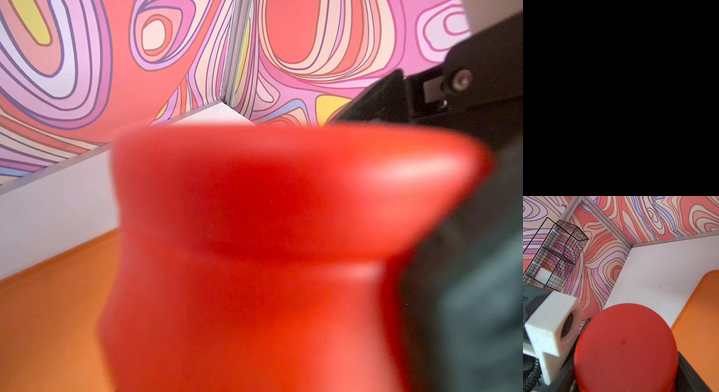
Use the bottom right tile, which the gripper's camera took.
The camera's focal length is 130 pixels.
**How far is the red lid at column 626, row 349 laterally from where the fingertips are? Roughly is fine.**
left 2 mm

**What's the depth of the red lid at column 626, row 349 in this frame? Roughly is fine.**
72 mm

